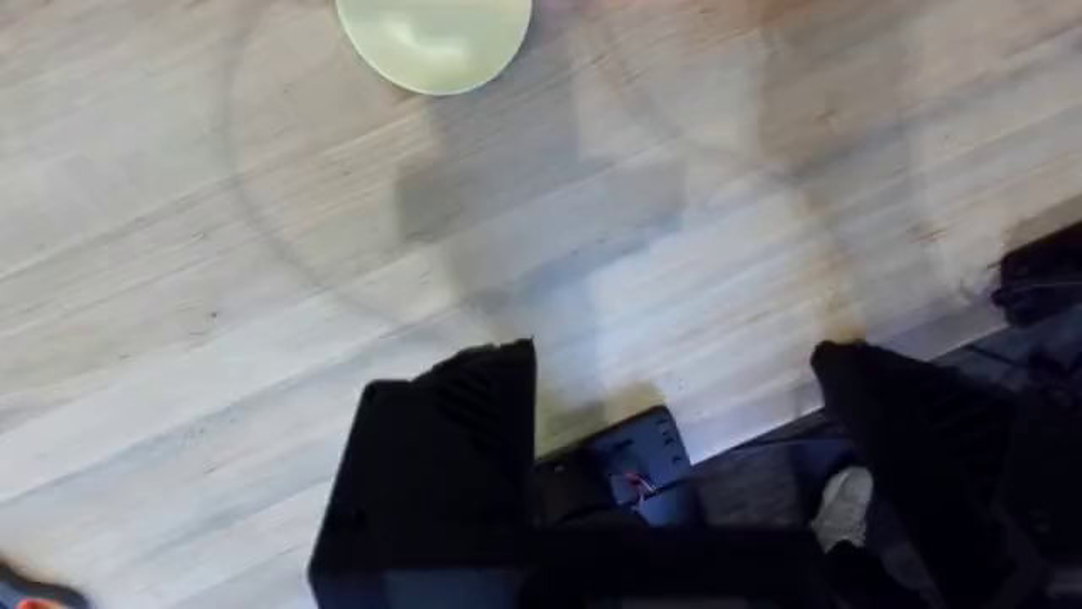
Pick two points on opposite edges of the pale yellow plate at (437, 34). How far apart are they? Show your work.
Physical span ≈ 10.0 cm
Edges: (354, 48), (519, 48)
Span in the image = 519 - 354 = 165 px
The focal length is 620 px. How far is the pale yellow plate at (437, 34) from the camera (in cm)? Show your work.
Depth = focal length · physical span / span in the image = 620 · 10.0 / 165 = 37.6 cm
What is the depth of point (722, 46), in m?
0.406
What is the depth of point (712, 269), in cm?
46.5
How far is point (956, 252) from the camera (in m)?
0.493
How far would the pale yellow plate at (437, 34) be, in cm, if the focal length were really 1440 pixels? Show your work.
Depth = focal length · physical span / span in the image = 1440 · 10.0 / 165 = 87.3 cm
